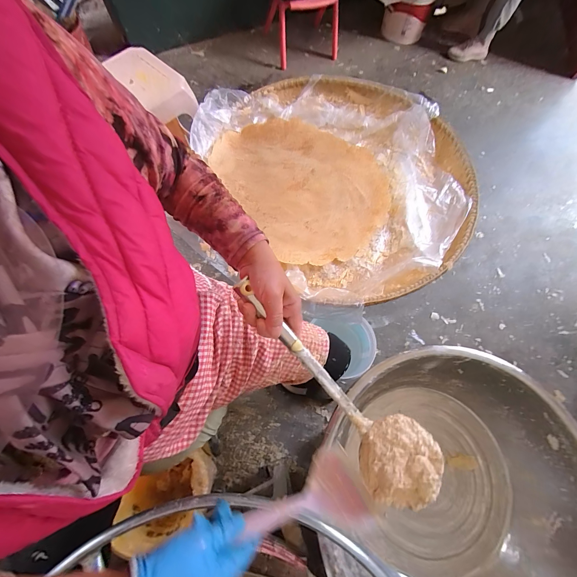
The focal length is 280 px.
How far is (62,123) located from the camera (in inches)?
6.06

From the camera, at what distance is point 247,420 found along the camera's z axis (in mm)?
960

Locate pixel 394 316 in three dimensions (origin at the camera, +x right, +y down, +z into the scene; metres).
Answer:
(0.424, 0.112, 1.107)

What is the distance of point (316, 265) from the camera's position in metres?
0.725

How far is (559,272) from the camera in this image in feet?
3.844

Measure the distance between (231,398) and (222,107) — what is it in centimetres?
82.4

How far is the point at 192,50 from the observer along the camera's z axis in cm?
165.8

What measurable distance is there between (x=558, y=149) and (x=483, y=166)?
1.317ft

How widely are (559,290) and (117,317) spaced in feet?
5.138

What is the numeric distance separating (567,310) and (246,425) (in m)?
1.341

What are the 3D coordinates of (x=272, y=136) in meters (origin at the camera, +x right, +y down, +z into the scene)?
(-0.052, -0.498, 0.903)

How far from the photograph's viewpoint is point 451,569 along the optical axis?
0.666m

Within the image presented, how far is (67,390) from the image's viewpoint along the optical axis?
16.5 cm

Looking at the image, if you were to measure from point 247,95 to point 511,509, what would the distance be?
4.557ft

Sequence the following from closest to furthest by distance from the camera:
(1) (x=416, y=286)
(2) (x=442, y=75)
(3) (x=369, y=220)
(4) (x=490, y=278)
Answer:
(1) (x=416, y=286) → (3) (x=369, y=220) → (4) (x=490, y=278) → (2) (x=442, y=75)

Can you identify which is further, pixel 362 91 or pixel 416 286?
pixel 362 91

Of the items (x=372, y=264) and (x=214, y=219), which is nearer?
(x=214, y=219)

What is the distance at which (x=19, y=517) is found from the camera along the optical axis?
16.7 cm

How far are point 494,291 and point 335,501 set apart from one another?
1140mm

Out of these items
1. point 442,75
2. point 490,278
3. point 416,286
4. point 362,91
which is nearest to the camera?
point 416,286

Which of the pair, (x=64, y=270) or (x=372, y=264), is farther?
(x=372, y=264)

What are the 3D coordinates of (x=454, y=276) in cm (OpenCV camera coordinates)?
(70.0, -5.1, 116.6)

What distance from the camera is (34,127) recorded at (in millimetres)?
142
